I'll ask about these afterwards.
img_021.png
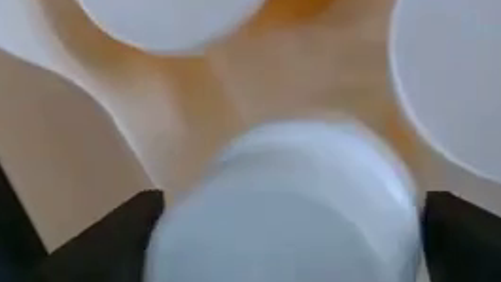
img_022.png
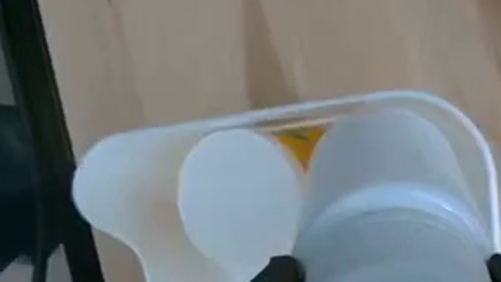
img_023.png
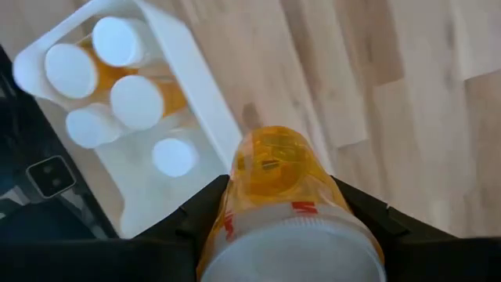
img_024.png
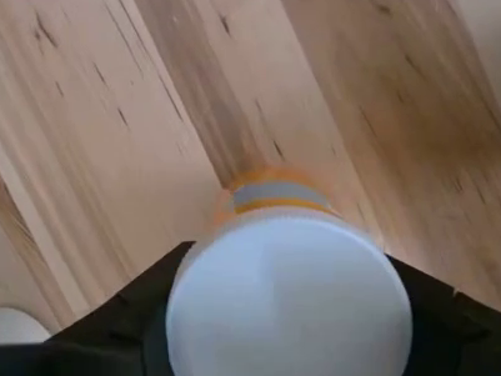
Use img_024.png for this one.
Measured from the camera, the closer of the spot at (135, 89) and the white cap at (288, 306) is the white cap at (288, 306).
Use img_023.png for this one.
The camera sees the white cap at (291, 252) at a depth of 58 millimetres.
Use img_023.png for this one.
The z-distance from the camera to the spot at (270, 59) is 250 millimetres.
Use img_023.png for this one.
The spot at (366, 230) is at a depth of 59 millimetres.
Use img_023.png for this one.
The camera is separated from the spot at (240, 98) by 268 millimetres.
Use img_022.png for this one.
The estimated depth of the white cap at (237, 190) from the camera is 175 millimetres.
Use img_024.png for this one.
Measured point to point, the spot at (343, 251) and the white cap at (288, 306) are 14 millimetres apart.
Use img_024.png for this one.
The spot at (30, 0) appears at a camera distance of 145 millimetres.
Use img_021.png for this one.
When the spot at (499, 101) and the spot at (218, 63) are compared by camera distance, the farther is the spot at (218, 63).
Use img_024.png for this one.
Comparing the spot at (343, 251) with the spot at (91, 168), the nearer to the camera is the spot at (343, 251).
